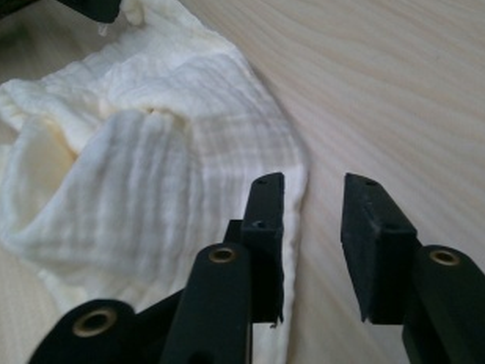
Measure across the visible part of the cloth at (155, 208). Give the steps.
True size ≈ 13.4 cm
Edges: (63, 309), (264, 91)
Size in the image = √((264 − 63)² + (309 − 91)²) = 297 px
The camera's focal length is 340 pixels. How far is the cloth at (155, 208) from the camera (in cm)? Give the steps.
Depth = focal length × true size ÷ size in the image = 340 × 13.4 ÷ 297 = 15.3 cm
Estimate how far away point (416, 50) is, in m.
0.198
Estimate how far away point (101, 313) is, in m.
0.057
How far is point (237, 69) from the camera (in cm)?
18.5
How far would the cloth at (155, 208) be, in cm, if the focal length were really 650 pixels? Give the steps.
Depth = focal length × true size ÷ size in the image = 650 × 13.4 ÷ 297 = 29.3 cm
